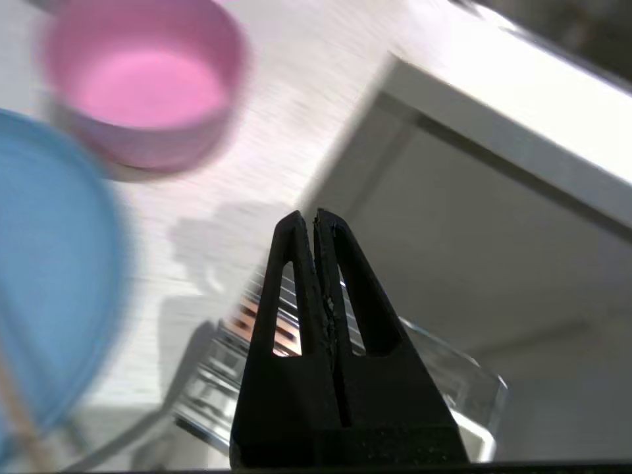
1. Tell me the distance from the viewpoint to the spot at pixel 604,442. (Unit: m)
The z-distance from the camera to the spot at pixel 604,442 is 0.409 meters.
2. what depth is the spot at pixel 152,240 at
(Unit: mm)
The spot at pixel 152,240 appears at a camera distance of 253 millimeters.
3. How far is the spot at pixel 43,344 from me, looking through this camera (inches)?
Measured from the camera, the spot at pixel 43,344 is 7.9 inches away.
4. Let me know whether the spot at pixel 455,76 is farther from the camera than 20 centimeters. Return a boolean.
True
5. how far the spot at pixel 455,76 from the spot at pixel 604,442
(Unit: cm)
The direct distance between the spot at pixel 455,76 and the spot at pixel 604,442 works out to 35.7 centimeters.
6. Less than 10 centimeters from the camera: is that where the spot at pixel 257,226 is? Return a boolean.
False
